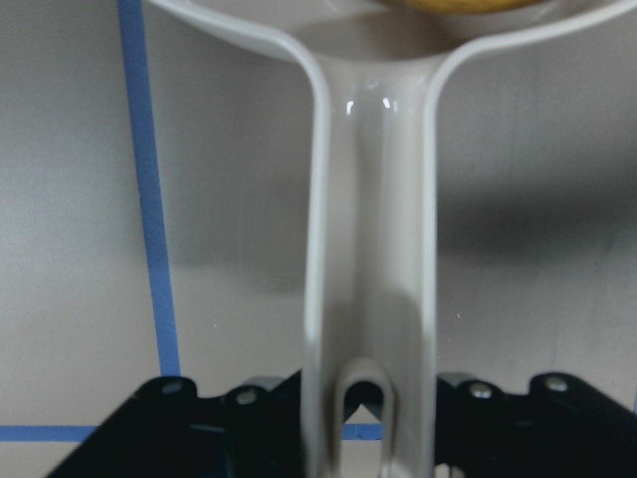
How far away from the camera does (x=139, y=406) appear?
0.102 metres

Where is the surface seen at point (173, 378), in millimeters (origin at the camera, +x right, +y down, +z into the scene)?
(-37, 34, 112)

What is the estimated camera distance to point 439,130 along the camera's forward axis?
0.199 metres

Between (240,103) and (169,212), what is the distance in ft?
0.189

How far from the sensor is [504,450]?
3.90 inches

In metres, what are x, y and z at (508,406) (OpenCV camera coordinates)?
(0.042, 0.039, 0.107)

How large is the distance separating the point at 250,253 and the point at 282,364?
0.189ft

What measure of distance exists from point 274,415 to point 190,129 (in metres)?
0.136

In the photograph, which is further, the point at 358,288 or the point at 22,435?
the point at 22,435

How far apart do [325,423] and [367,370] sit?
0.019 m

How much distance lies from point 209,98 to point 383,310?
0.114m

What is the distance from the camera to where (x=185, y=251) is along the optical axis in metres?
0.211

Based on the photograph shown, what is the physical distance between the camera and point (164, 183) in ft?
0.667

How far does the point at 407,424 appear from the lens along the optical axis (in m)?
0.123

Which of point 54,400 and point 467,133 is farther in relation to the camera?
point 54,400

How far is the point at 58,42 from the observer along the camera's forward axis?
0.188m

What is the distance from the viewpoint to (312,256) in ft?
0.450

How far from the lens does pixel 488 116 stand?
197 millimetres

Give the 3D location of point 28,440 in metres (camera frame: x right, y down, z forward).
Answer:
(-0.152, 0.103, 0.235)

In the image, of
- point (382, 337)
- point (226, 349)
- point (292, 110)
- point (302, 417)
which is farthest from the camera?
point (226, 349)

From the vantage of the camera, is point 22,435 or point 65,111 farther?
point 22,435

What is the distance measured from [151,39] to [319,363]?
0.148 m

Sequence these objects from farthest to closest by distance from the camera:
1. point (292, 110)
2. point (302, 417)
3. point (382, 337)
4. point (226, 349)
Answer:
1. point (226, 349)
2. point (292, 110)
3. point (382, 337)
4. point (302, 417)
